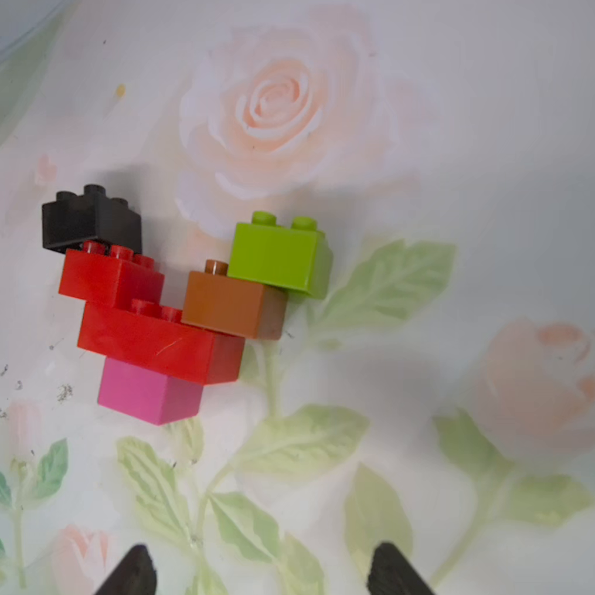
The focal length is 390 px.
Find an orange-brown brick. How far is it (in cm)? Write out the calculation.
Position in the image: (234, 306)
Edges: (186, 289), (285, 311)
Size in the image = √((285 − 186)² + (311 − 289)²) = 101 px
Real size ≈ 4.1 cm
Depth = focal length × real size / size in the image = 390 × 4.1 / 101 = 15.8 cm
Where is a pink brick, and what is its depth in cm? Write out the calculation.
Position in the image: (160, 399)
Edges: (100, 381), (198, 410)
Size in the image = √((198 − 100)² + (410 − 381)²) = 102 px
Real size ≈ 4.4 cm
Depth = focal length × real size / size in the image = 390 × 4.4 / 102 = 16.8 cm
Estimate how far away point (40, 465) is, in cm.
21.8
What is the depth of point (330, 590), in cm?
16.4
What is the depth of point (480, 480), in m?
0.147
